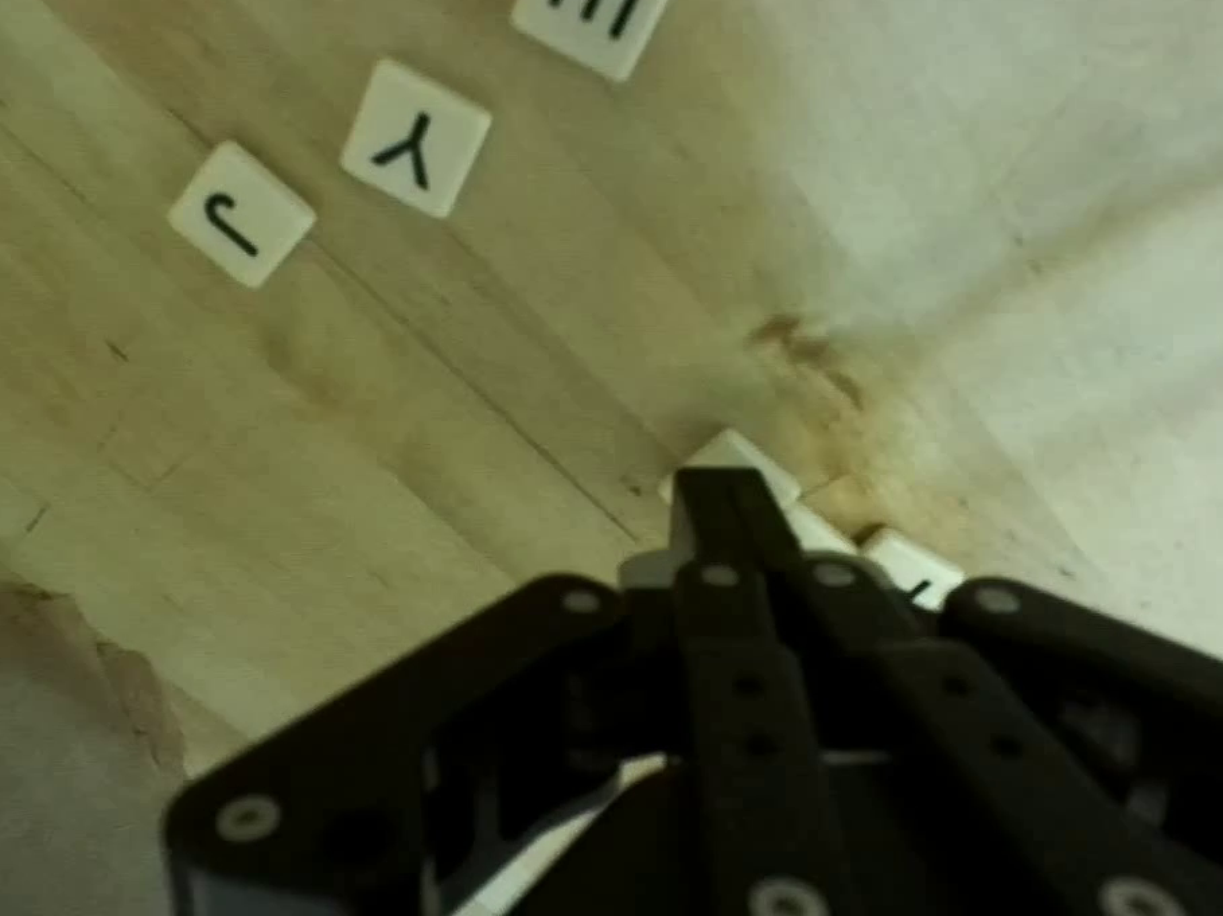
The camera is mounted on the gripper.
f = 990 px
Before I do anything, I need to know how wide the small square cream-coloured tile at <242, 218> is. [cm] Just the number.
1.9
How far is the partly hidden tile at <727, 453> from me, looking through this camera, in cm? Just the number.
18.1
